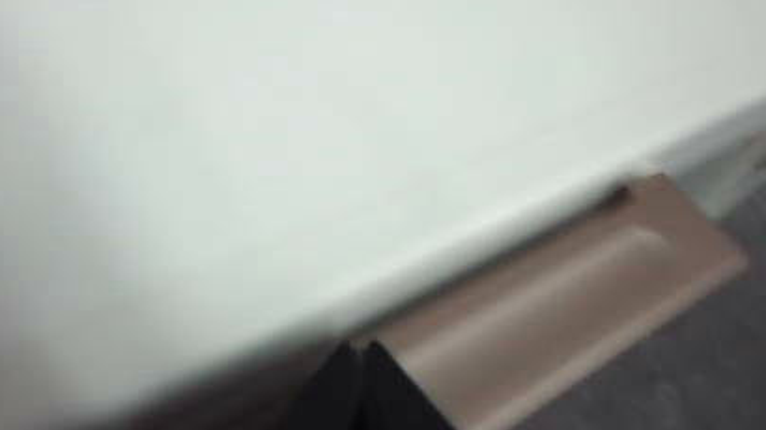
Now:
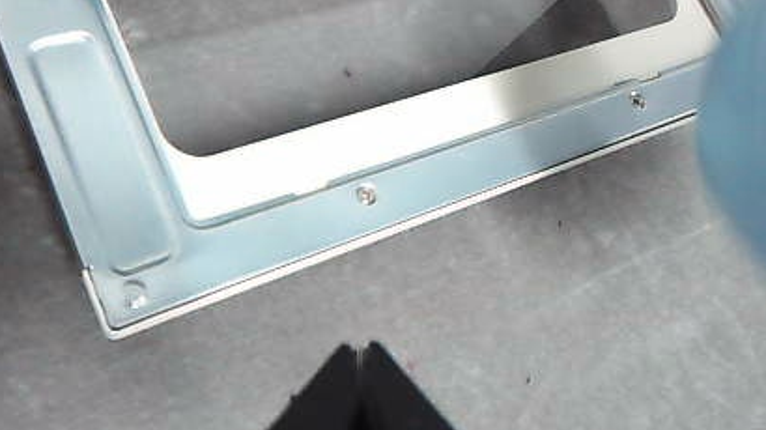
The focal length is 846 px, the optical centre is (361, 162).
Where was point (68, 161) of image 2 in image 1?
out of view
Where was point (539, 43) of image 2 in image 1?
out of view
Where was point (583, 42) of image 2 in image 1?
out of view
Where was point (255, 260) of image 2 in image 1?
out of view
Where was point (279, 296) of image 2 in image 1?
out of view
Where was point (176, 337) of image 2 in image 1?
out of view
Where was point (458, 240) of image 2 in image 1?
out of view
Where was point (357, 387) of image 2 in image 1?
on the gripper
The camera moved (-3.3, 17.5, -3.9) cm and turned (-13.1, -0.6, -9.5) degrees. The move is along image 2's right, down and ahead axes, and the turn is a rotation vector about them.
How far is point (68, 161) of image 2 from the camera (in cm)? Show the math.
Same point in image 1: out of view, so can't triangulate
Depth by eye ~ 23.1 cm
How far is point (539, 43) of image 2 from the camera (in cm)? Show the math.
Same point in image 1: out of view, so can't triangulate
Depth by eye ~ 37.2 cm
